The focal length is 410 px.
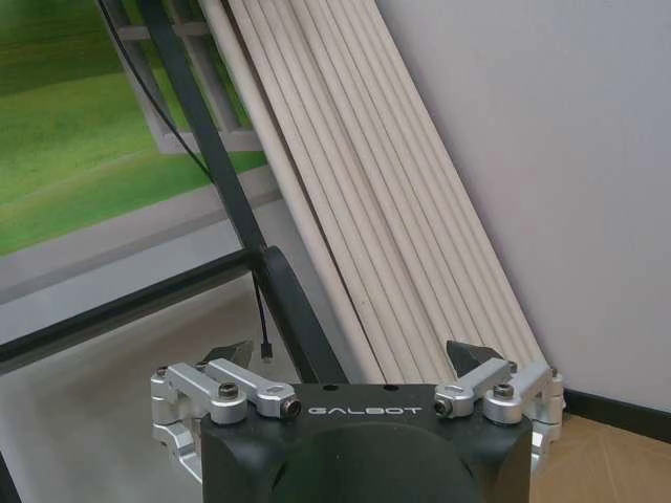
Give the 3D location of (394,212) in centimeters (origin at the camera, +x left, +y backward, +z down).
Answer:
(-12.8, -82.6, -8.6)

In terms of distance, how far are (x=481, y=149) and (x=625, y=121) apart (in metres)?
0.276

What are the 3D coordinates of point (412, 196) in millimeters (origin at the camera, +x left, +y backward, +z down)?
(-167, -840, -120)

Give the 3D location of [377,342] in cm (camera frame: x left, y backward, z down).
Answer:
(-9.0, -78.3, 16.7)

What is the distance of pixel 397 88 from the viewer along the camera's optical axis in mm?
863

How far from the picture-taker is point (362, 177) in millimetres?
823

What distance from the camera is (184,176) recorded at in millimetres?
871

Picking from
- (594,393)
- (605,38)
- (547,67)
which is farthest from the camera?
(594,393)

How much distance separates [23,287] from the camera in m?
0.768

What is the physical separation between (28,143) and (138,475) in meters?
0.684

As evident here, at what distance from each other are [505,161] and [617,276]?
0.281 m

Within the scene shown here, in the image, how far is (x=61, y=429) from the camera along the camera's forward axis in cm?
75.5

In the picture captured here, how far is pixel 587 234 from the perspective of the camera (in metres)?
0.701

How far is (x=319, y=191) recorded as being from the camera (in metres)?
0.791

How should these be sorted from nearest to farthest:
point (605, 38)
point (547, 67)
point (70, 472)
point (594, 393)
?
point (605, 38)
point (547, 67)
point (70, 472)
point (594, 393)

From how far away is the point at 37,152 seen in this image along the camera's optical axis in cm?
80.0

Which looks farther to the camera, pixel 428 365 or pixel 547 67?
pixel 428 365

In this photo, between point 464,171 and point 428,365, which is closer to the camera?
point 428,365

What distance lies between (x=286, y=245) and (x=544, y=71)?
581 mm

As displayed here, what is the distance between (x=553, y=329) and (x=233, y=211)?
697mm

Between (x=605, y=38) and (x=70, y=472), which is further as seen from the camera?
(x=70, y=472)

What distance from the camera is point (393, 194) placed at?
831 millimetres

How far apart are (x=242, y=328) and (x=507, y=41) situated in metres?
0.734
